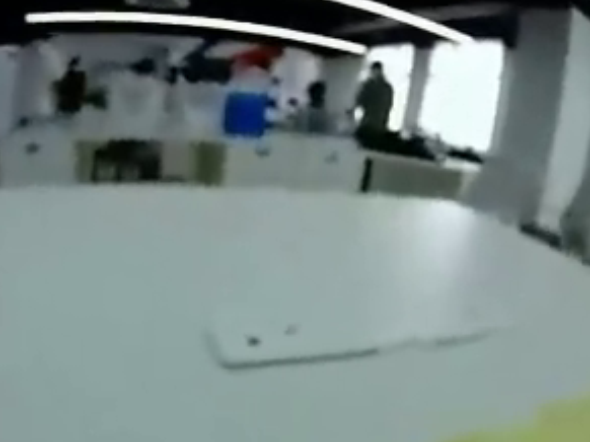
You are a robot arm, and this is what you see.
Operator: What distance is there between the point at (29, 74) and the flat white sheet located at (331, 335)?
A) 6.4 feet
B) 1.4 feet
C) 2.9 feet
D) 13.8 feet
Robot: D
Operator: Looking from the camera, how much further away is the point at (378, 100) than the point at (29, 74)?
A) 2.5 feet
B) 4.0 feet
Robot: B
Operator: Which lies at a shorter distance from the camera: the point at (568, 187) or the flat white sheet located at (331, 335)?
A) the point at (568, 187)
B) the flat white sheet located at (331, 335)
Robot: B
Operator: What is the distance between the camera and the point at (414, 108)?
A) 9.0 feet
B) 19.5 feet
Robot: B
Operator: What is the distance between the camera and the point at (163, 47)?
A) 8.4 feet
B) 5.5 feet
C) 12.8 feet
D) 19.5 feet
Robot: D
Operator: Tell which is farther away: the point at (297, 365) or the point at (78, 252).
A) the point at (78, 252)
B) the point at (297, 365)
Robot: A
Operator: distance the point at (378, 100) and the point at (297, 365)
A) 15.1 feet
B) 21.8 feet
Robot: A
